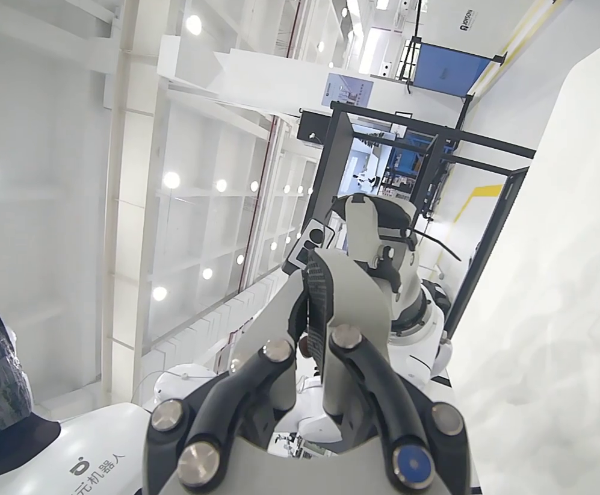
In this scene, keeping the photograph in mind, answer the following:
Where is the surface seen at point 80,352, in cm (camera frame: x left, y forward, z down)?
(242.5, 326.6, 116.6)

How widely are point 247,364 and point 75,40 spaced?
11.209ft

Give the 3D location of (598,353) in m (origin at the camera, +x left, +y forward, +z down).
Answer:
(-0.273, 0.235, 0.098)

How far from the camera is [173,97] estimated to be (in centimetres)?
312.8

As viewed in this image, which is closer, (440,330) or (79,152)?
(440,330)

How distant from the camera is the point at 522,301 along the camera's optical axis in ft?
1.288

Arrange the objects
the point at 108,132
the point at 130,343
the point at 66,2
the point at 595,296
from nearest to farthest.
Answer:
1. the point at 595,296
2. the point at 66,2
3. the point at 108,132
4. the point at 130,343

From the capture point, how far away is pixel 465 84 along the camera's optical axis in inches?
146.76

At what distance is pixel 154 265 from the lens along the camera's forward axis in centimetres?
361.4

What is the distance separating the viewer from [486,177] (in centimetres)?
245.1

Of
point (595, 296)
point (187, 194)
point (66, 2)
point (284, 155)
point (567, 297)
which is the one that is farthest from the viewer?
point (284, 155)

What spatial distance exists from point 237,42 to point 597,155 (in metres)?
4.493

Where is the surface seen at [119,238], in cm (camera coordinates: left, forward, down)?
(184.5, 305.7, -7.3)

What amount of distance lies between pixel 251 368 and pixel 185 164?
3901 millimetres

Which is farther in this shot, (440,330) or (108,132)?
(108,132)

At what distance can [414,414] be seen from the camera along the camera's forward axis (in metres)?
0.066

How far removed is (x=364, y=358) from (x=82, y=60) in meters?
3.430

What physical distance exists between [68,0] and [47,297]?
2566 mm

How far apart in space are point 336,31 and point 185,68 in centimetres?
373.9

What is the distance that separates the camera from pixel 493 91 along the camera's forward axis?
3.416m

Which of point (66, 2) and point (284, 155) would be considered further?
point (284, 155)

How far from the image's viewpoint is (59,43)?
89.03 inches

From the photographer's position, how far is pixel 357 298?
0.306 feet
